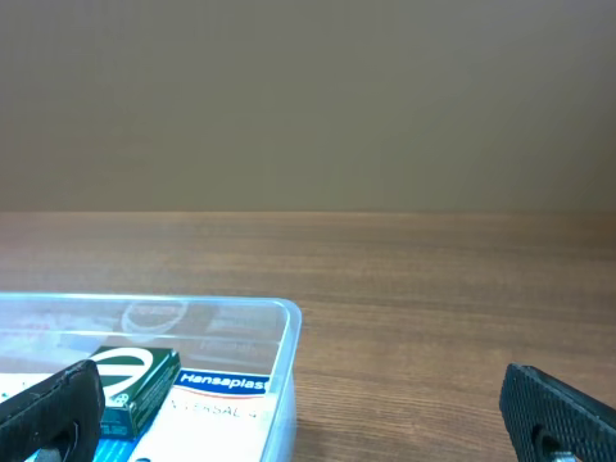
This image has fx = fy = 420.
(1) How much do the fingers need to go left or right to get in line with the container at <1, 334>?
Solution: left 24.8 centimeters
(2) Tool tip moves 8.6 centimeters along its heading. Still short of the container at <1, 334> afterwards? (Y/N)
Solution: Y
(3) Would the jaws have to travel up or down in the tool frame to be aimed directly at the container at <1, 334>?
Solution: down
